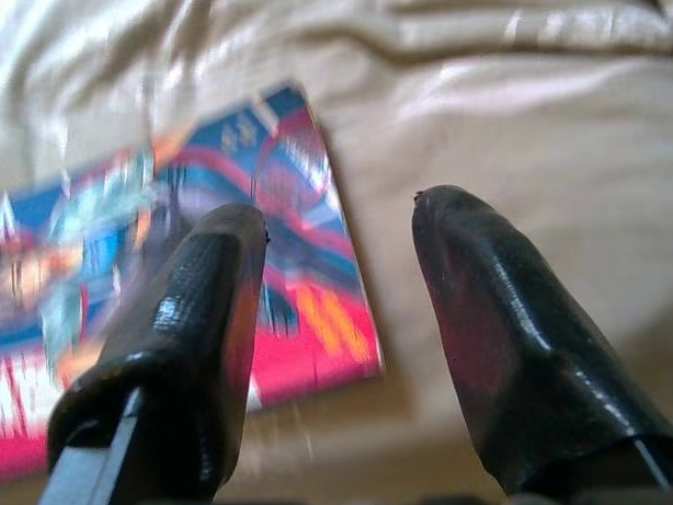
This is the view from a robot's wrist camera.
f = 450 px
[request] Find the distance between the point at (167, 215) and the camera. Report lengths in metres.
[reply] 0.211 m
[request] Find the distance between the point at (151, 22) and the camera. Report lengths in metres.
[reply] 0.281 m
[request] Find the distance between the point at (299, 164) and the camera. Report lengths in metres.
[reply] 0.209 m
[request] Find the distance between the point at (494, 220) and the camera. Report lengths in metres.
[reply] 0.074 m
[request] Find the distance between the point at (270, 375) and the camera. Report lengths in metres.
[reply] 0.170 m
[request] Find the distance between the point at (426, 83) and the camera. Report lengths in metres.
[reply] 0.215 m
